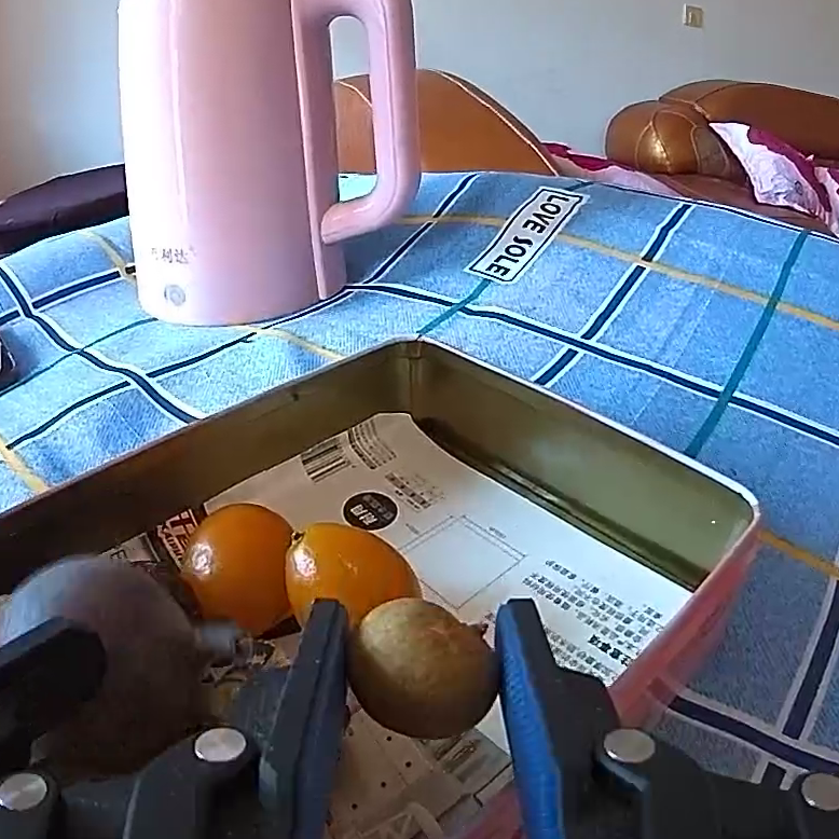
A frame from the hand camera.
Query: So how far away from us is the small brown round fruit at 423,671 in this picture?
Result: 0.104 metres
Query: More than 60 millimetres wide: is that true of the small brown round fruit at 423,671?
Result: nope
